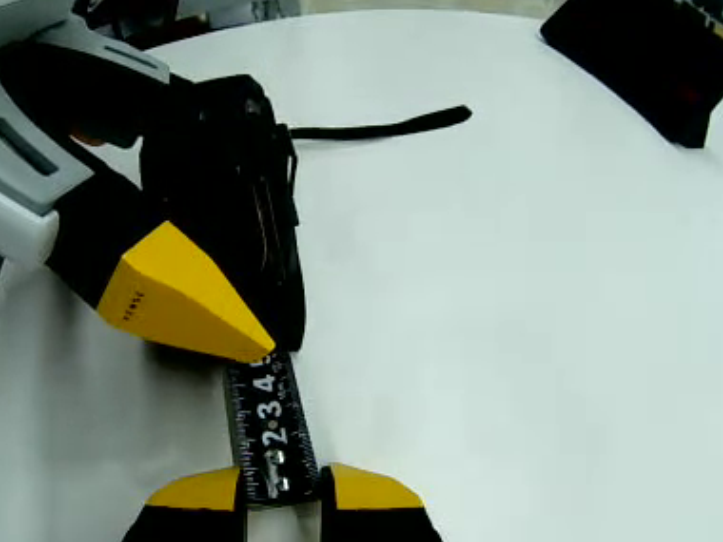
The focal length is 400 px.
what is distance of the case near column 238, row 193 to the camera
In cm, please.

12.8cm.

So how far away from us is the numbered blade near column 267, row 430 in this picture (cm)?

10.8cm.

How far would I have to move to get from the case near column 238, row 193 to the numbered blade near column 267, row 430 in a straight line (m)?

0.077m.

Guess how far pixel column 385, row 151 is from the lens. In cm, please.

24.3cm.

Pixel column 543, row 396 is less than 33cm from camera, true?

Yes.

